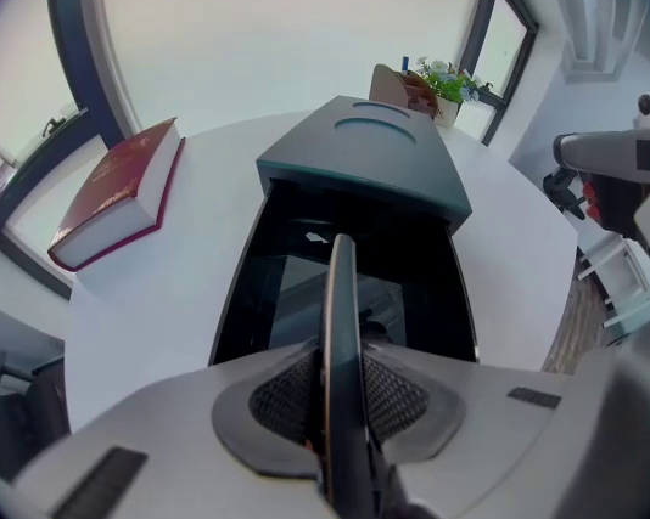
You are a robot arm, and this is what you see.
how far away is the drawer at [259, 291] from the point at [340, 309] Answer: 0.059 m
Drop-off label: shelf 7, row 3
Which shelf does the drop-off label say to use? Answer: The label says to use shelf 7.
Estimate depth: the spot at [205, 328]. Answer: 0.120 m
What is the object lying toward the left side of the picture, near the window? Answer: A thick red book
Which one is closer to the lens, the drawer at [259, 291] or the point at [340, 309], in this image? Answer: The point at [340, 309]
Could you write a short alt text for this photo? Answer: A wide-angle view from a robot gripper reaching toward an open dark drawer unit on a white table.
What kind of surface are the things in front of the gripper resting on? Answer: They are resting on a smooth white table with a curved edge.
